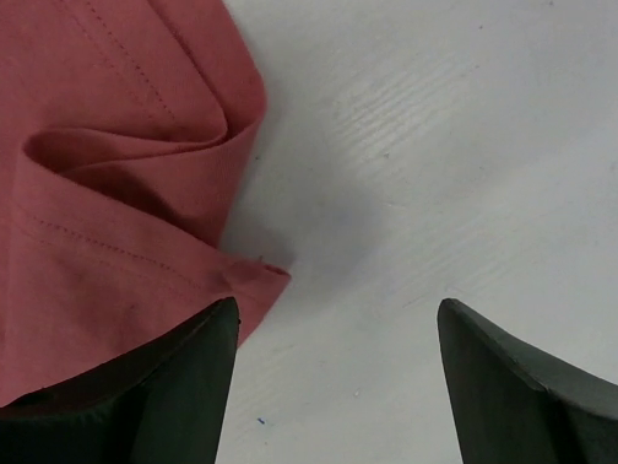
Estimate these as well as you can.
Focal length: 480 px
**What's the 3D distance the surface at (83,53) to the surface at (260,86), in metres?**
approximately 0.049 metres

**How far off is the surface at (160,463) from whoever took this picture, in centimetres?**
approximately 8.7 centimetres

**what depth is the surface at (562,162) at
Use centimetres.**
approximately 18.1 centimetres

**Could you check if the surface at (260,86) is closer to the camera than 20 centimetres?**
yes

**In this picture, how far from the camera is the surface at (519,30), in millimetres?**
approximately 159 millimetres

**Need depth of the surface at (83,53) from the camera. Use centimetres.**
approximately 14.0 centimetres

